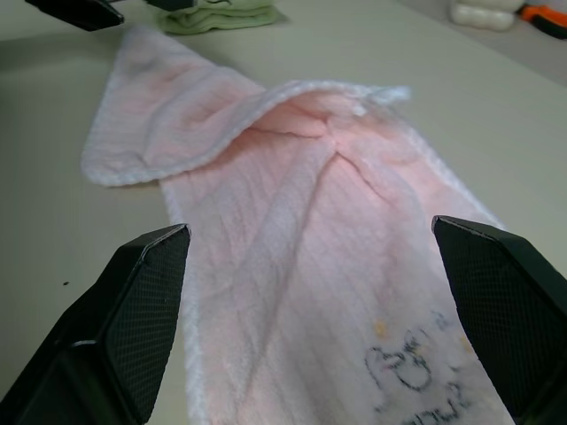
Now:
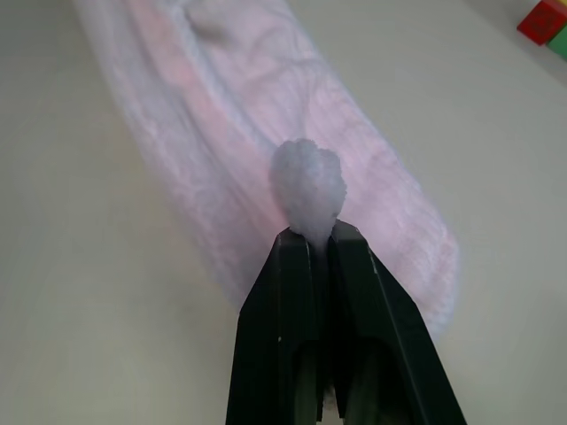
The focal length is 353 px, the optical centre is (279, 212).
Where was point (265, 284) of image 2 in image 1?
on the gripper
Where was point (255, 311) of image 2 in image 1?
on the gripper
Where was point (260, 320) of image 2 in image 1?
on the gripper
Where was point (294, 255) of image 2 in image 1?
on the gripper
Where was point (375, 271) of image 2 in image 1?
on the gripper
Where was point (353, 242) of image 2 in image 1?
on the gripper
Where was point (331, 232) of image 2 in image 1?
on the gripper
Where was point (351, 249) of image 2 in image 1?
on the gripper
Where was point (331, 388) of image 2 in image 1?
on the gripper
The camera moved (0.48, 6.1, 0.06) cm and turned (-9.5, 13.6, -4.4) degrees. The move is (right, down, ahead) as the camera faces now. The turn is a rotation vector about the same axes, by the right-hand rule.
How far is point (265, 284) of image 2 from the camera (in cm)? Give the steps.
Match in image 1: it moves with the camera, so can't triangulate
Estimated depth: about 6.9 cm
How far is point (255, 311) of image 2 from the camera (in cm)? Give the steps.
Match in image 1: it moves with the camera, so can't triangulate
Estimated depth: about 6.4 cm
